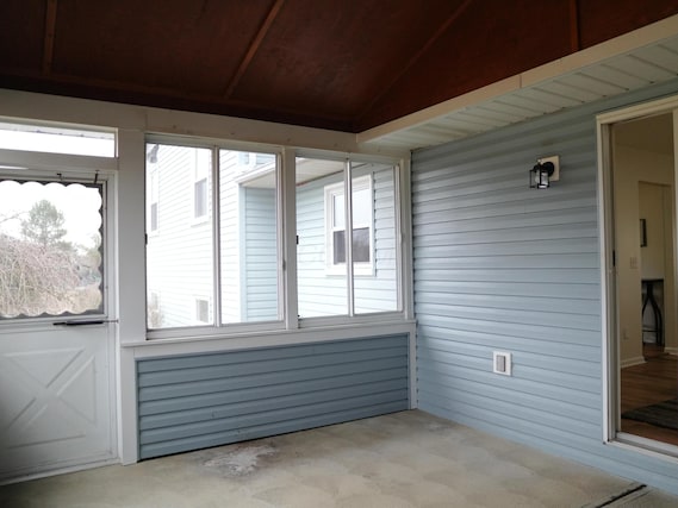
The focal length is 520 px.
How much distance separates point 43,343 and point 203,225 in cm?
136

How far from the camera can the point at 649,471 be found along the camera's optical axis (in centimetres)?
311

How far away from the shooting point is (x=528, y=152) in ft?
12.8

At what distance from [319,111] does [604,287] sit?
2661mm

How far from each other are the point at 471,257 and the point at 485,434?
1435 mm

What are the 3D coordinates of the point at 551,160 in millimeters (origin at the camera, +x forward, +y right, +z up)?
(3688, 1509, 669)

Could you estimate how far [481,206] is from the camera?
4.26 metres

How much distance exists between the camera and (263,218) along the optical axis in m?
4.43

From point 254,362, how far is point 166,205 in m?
1.40

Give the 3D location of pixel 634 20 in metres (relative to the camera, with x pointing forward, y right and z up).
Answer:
(2.59, 1.48, 1.17)

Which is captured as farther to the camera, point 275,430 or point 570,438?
point 275,430

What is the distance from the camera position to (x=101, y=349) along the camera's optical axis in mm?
3765

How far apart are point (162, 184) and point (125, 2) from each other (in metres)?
1.26

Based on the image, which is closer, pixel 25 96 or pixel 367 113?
pixel 25 96

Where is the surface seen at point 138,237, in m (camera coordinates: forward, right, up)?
(3.78, -1.43, 0.12)

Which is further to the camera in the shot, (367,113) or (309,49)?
(367,113)

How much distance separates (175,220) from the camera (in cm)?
402

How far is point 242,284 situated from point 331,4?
221 cm

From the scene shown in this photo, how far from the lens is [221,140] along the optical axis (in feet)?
13.7

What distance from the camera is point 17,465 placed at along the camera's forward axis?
3489 millimetres

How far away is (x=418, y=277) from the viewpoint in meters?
4.96
